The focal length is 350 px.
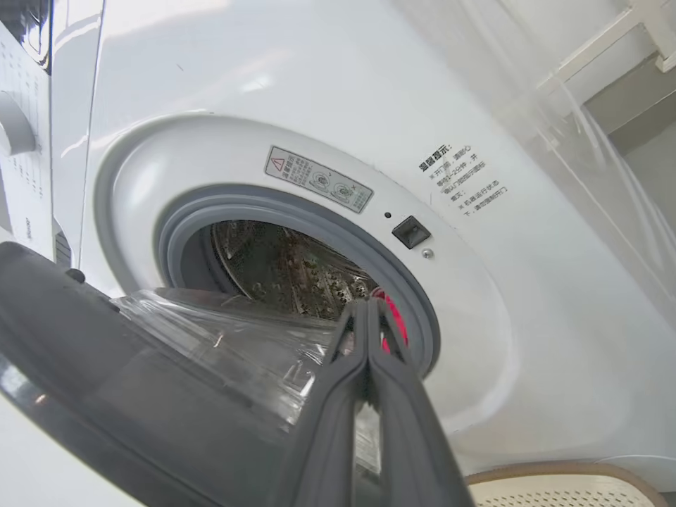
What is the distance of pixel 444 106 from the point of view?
19.2 centimetres

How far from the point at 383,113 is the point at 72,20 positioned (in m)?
0.22

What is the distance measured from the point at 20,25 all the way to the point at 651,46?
1.31 metres

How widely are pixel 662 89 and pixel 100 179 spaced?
116.4 cm

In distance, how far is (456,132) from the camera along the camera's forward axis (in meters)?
0.20

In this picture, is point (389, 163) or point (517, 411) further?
point (517, 411)

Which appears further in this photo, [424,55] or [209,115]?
[209,115]

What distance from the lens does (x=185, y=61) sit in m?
0.23

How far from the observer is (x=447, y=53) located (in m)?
0.18

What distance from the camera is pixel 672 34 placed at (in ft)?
2.68

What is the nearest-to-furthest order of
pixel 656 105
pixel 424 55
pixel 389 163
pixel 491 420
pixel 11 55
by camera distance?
pixel 424 55 → pixel 389 163 → pixel 11 55 → pixel 491 420 → pixel 656 105

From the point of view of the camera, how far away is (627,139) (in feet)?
2.78

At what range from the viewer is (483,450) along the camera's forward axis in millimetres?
405

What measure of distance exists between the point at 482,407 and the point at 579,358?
137 millimetres

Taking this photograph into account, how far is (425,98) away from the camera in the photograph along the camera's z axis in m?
0.19

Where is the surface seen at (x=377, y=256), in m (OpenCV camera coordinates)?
(0.033, 0.002, 0.290)

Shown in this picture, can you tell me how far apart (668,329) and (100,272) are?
57.9 centimetres

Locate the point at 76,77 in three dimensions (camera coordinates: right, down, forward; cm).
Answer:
(-19.6, -13.2, 27.0)

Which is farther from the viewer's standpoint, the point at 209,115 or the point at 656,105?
the point at 656,105

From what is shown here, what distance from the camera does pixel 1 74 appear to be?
31.3 cm

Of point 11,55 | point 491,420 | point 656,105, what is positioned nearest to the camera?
point 11,55

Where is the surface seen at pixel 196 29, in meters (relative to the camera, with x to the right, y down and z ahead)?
(-0.084, -0.132, 0.215)

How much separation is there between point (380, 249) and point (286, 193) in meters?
0.09
